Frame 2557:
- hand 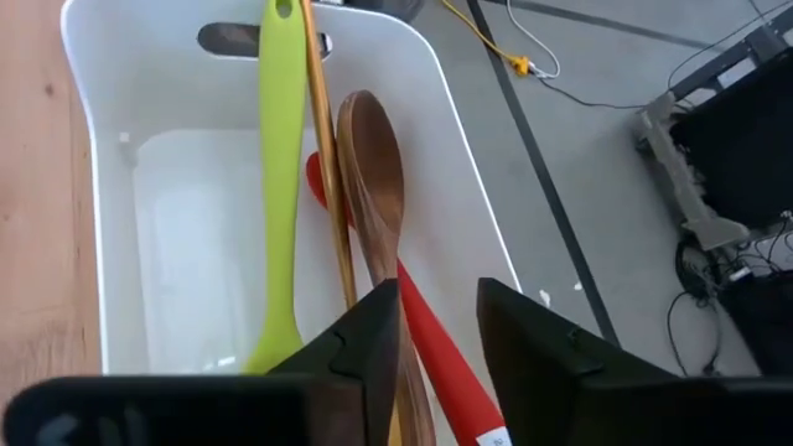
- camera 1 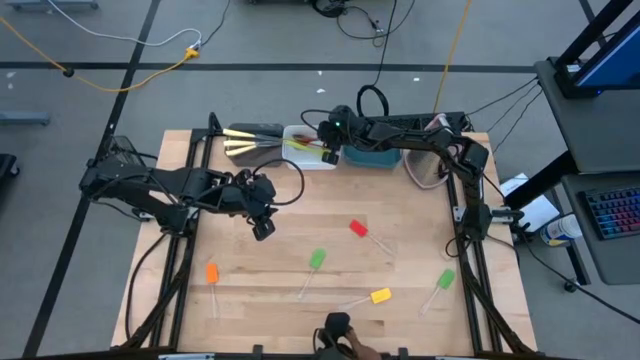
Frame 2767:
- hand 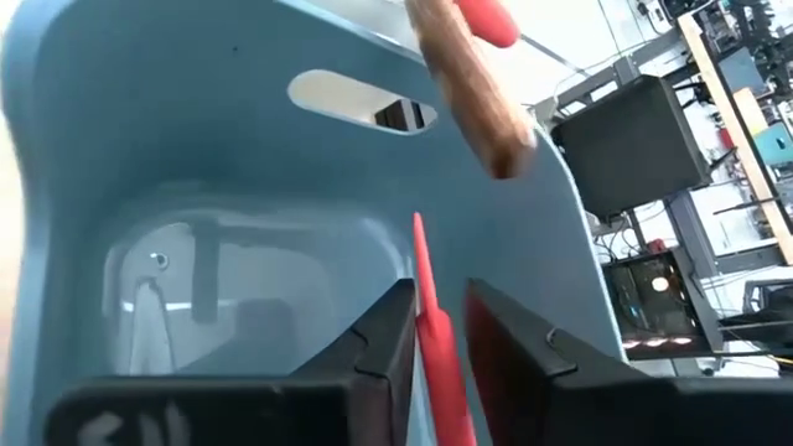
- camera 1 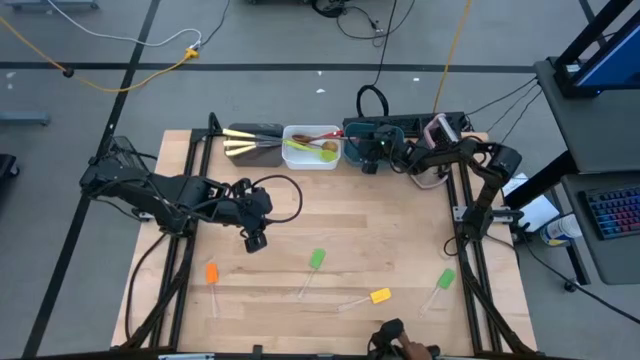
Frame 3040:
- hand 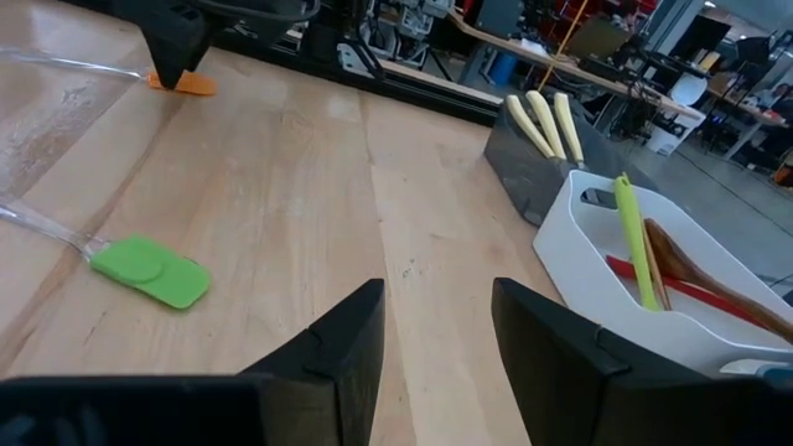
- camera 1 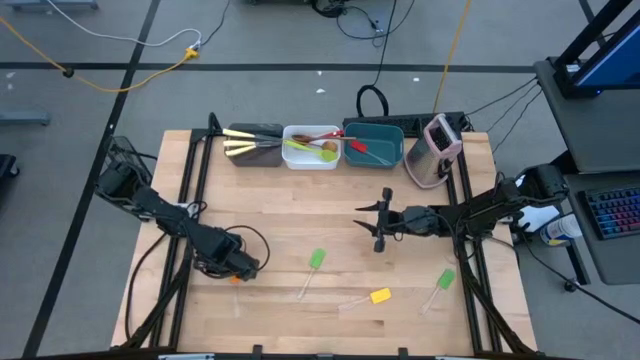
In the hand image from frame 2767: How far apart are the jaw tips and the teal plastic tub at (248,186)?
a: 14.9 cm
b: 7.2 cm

b: 7.2 cm

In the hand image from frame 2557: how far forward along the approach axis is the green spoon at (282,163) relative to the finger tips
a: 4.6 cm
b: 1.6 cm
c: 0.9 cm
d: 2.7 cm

a: 4.6 cm

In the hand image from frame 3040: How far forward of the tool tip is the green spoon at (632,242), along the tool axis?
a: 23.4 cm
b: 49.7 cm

a: 23.4 cm

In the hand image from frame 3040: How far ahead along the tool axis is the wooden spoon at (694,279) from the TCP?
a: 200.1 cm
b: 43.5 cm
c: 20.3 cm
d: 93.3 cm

c: 20.3 cm

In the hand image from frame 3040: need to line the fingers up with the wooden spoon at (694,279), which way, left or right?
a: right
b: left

a: right

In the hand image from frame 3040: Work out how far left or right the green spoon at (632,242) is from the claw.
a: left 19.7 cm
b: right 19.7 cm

b: right 19.7 cm

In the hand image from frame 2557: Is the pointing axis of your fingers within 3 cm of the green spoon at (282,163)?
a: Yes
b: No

b: No

